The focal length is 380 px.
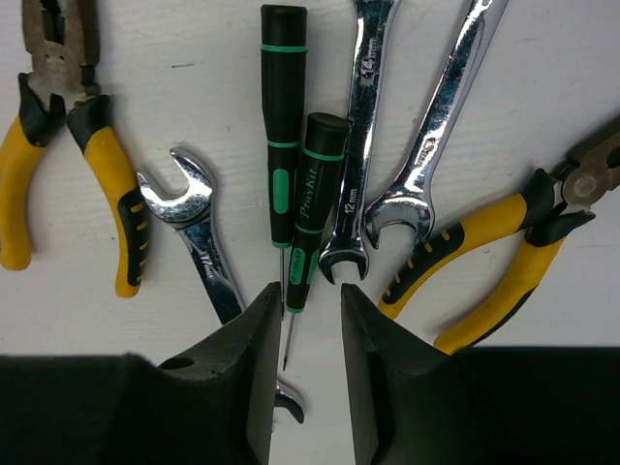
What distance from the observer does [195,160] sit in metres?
0.164

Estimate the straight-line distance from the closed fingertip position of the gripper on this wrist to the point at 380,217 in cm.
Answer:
4.9

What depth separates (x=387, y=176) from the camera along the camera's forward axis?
16.4cm

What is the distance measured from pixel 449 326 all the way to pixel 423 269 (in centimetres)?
5.1

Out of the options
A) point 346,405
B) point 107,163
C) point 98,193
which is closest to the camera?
point 107,163

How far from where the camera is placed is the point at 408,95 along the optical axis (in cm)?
14.9

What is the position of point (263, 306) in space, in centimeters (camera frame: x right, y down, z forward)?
(-1.6, 2.2, 11.8)

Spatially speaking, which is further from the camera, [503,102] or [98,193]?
[98,193]

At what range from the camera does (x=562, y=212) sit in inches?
6.15

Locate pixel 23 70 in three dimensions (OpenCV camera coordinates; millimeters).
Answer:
(-119, -67, 154)

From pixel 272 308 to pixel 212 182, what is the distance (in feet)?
0.220

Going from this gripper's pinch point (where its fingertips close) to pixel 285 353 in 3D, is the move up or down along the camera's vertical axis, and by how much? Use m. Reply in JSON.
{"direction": "down", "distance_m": 0.043}

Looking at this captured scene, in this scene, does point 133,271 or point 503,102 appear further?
point 133,271

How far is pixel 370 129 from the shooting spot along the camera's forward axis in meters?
0.152

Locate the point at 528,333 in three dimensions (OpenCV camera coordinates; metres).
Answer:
(0.114, 0.052, 0.201)

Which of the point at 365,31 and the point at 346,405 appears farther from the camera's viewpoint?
the point at 346,405

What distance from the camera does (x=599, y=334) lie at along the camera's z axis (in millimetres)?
198

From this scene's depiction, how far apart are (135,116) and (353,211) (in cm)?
10.1

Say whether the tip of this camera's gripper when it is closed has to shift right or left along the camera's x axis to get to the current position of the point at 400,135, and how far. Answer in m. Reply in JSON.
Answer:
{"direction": "right", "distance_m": 0.037}

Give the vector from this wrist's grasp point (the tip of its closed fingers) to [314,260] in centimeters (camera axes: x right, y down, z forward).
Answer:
(0.2, -1.2, 2.7)

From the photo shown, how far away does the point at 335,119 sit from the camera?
147mm

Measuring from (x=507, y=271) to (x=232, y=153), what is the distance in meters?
0.138

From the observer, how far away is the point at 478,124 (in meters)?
0.153

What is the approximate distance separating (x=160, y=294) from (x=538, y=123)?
0.195 m

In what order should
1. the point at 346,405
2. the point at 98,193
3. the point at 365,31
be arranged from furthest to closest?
the point at 346,405 → the point at 98,193 → the point at 365,31

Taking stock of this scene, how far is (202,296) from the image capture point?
7.95 inches

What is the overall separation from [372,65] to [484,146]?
0.058m
